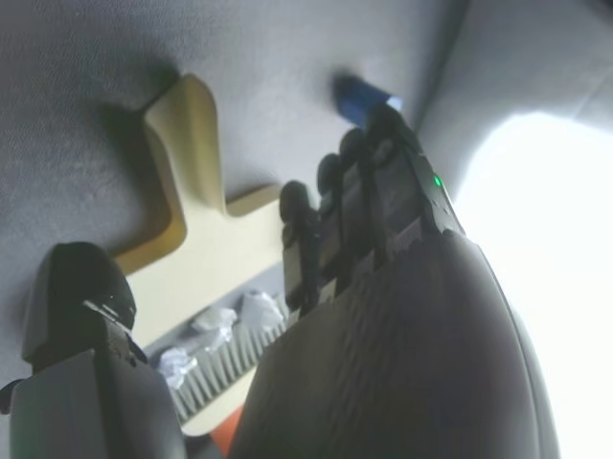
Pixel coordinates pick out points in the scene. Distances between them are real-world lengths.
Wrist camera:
The direct distance between the point at 179,133 and the point at 426,64 works out to 0.243m.
The direct distance between the point at 121,203 and the point at 26,104 works out to 0.056m.
The direct distance between the point at 205,248 and the point at 56,188 works out to 0.092m.
